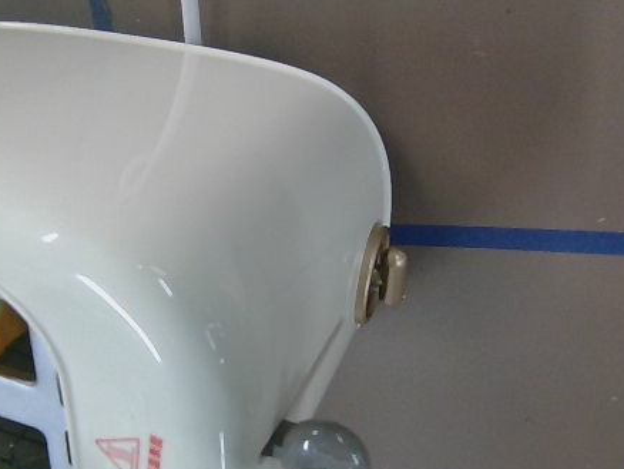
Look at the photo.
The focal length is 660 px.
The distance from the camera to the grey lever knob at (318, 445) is 16.6 centimeters.
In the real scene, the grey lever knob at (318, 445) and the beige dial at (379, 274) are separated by 8.8 centimeters, point to point.
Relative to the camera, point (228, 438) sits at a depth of 15.7 centimeters.
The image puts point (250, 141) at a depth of 19.6 centimeters.
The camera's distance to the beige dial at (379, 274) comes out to 24.1 centimeters.
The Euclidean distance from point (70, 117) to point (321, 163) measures 7.7 centimeters.
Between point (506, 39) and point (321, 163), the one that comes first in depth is point (321, 163).
